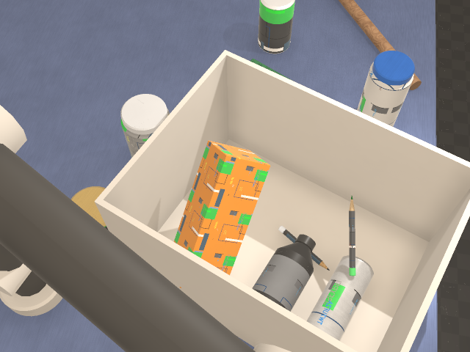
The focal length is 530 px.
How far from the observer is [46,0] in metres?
1.163

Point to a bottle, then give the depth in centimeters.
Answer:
(287, 273), 76.8 centimeters

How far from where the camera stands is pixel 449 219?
2.479 feet

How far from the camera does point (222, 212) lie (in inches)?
28.84

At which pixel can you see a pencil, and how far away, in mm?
(352, 238), 769 mm

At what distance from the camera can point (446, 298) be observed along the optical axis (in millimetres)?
1536

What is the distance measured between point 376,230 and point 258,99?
0.290 m

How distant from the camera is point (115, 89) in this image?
1.033 m

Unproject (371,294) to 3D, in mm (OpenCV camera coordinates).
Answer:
(211, 182, 817)

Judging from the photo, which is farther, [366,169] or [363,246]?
[363,246]

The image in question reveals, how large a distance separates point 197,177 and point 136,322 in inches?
16.42

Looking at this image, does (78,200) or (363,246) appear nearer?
(78,200)

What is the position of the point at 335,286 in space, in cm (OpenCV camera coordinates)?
(14.6, 16.1, 77.3)

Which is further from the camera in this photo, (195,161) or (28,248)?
(195,161)

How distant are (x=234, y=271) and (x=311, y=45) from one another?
20.28 inches

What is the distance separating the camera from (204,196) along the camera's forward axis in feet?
2.414

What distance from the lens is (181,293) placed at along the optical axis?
0.383 m

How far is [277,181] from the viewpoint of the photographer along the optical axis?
36.26 inches

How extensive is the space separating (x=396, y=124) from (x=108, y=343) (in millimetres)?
629
